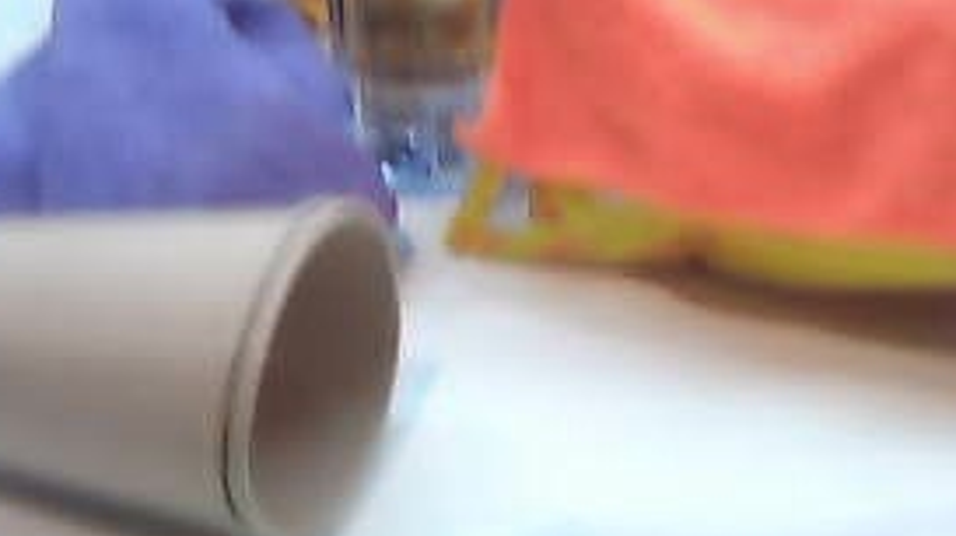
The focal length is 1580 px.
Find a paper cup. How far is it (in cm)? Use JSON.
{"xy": [190, 366], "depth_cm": 29.0}
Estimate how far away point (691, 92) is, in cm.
37.6
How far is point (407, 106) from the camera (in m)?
0.426
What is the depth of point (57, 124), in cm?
40.5
